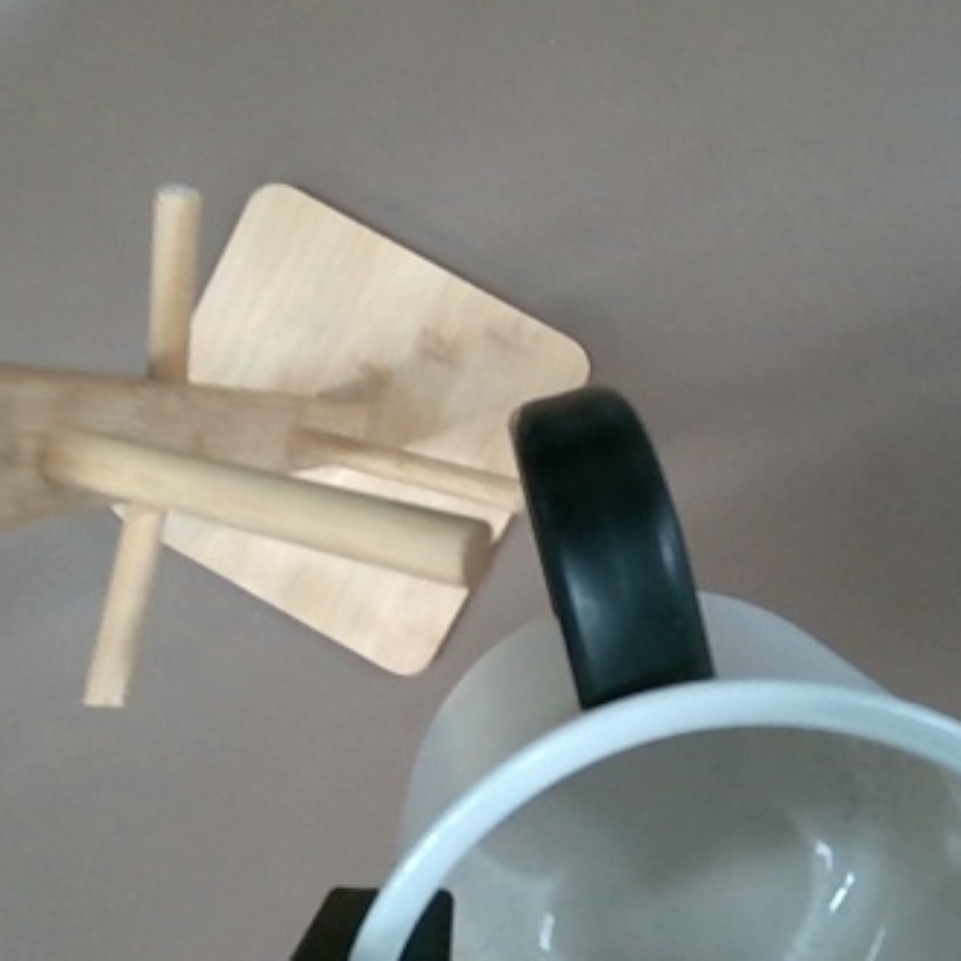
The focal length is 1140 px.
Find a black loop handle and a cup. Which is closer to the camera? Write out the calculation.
Black loop handle: at (609, 538), depth ≈ 12.4 cm
Cup: at (708, 845), depth ≈ 18.7 cm
Depths: 12.4 < 18.7
Closer to the camera: black loop handle
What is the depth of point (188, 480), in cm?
17.5
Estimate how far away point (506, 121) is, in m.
0.47
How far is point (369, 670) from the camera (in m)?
0.50
